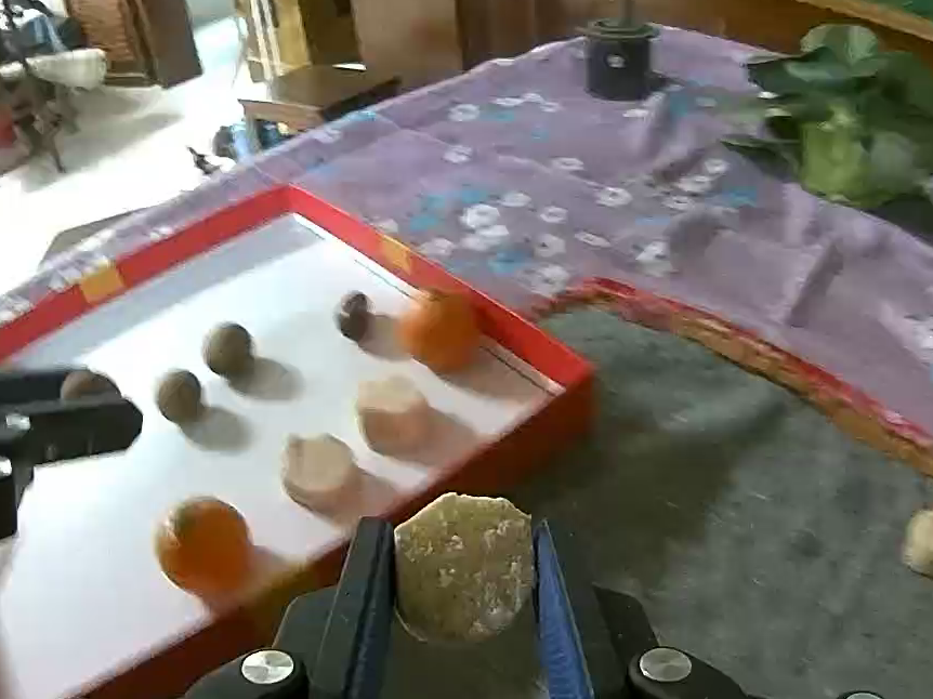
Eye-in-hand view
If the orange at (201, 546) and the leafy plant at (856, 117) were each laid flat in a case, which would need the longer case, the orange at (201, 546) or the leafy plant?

The leafy plant

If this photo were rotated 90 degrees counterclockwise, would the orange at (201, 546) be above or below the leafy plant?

Below

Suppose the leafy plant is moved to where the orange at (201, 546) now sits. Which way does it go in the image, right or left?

Left

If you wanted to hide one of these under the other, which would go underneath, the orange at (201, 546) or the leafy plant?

The orange

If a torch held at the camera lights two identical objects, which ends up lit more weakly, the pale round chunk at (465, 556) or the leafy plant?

The leafy plant

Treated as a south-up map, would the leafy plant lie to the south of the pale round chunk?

Yes

